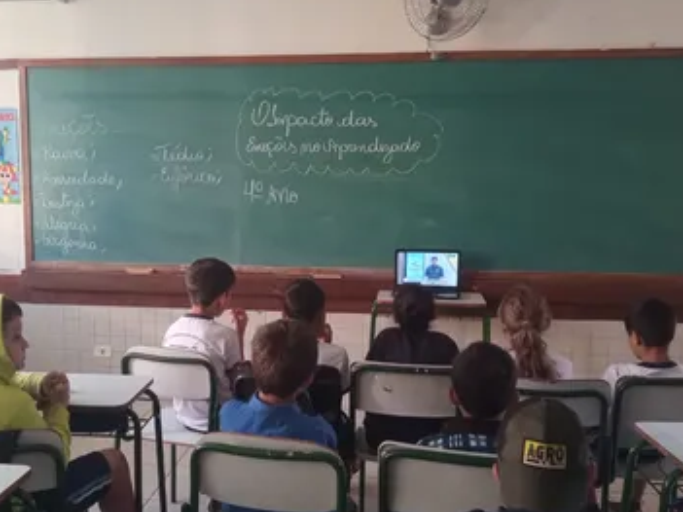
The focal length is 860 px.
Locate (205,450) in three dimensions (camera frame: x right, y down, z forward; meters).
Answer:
(-0.32, 0.45, 1.96)

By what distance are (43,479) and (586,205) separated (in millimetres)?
3274

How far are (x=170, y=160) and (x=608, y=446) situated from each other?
2881mm

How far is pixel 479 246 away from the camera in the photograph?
4.59 m

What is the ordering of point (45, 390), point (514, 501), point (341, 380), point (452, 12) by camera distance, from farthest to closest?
point (452, 12) → point (341, 380) → point (45, 390) → point (514, 501)

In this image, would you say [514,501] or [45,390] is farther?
[45,390]

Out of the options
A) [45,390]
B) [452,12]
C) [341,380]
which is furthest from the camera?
[452,12]

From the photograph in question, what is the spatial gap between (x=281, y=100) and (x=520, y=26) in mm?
1270

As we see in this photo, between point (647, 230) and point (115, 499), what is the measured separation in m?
3.05

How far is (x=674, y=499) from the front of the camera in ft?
7.78

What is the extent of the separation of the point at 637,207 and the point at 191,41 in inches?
97.7

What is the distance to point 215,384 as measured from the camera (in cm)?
285

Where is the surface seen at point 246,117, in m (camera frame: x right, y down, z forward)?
(-0.52, -0.74, 4.62)

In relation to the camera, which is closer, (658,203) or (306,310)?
(306,310)

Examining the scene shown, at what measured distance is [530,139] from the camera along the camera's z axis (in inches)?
178

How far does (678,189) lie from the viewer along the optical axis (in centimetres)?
449

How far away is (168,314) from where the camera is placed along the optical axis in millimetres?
4693

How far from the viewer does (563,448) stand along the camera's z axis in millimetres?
1563

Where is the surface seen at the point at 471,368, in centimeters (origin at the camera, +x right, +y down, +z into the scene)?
(33, 29, 220)

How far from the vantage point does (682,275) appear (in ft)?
14.8

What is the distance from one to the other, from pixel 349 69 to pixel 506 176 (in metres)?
0.99

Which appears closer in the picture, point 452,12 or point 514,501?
point 514,501

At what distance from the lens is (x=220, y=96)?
15.1 ft
